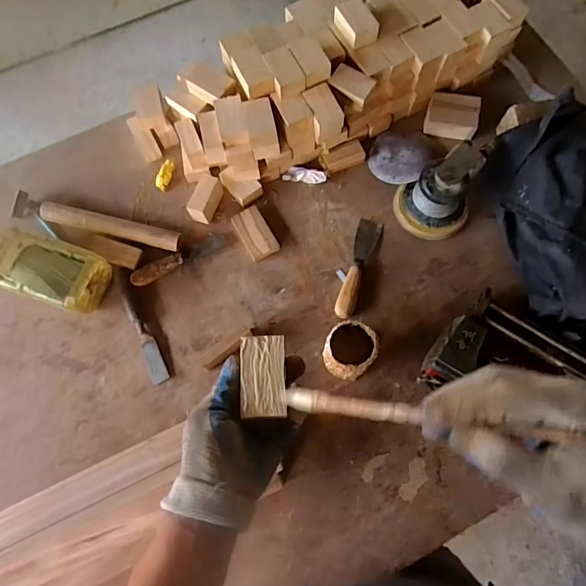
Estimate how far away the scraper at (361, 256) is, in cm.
65.8
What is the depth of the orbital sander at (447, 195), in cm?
65.8
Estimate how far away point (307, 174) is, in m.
0.704
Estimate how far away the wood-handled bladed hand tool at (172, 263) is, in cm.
66.9
